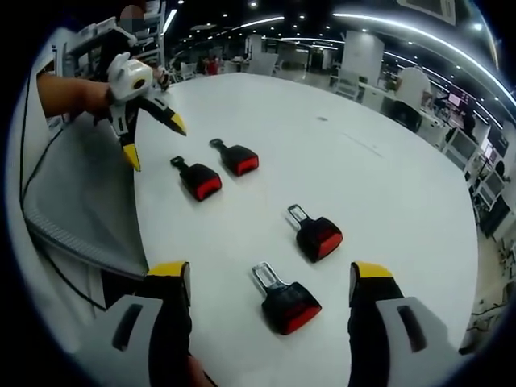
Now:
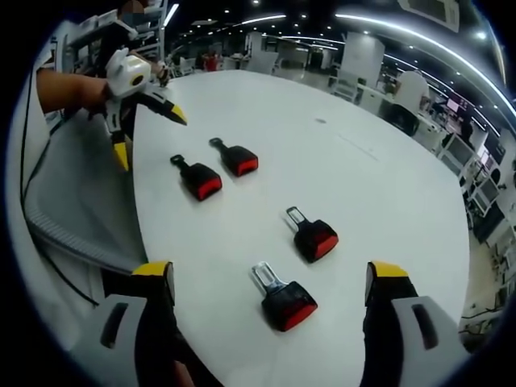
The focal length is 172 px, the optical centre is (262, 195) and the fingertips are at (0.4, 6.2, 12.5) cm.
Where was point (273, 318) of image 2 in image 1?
[274, 320]
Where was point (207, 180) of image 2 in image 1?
[206, 180]
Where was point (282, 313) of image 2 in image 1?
[283, 316]
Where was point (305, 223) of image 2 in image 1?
[307, 221]
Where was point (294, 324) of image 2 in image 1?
[296, 327]
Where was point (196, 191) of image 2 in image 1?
[195, 191]
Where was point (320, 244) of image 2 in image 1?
[323, 243]
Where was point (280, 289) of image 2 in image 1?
[281, 291]
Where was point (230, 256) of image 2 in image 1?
[230, 256]
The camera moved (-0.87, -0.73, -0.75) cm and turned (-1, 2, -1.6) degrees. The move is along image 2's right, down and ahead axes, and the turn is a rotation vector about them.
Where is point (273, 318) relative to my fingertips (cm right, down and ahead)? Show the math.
In image 1: (274, 320)
Lens distortion: too large to triangulate
Depth by eye ≈ 15.9 cm
Right of the camera ≈ 1.3 cm
Down from the camera ≈ 14.0 cm
From the fingertips = (right, down, depth) - fingertips = (1.3, 14.0, 15.9) - (0.4, 6.2, 12.5) = (0.9, 7.8, 3.4) cm
Between the fingers? no
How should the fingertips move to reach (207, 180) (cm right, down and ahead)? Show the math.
In image 1: (206, 180)
Lens distortion: small
Corrected for the turn = (206, 180) rotated by (1, -2, 1.6) degrees = (200, 175)
Disparity in x = 200 - 207 = -7 px, too small to triangulate
Depth by eye ≈ 27.4 cm
Right of the camera ≈ -9.1 cm
Down from the camera ≈ -2.6 cm
From the fingertips = (right, down, depth) - fingertips = (-9.1, -2.6, 27.4) - (0.4, 6.2, 12.5) = (-9.5, -8.8, 14.9) cm
Between the fingers? no
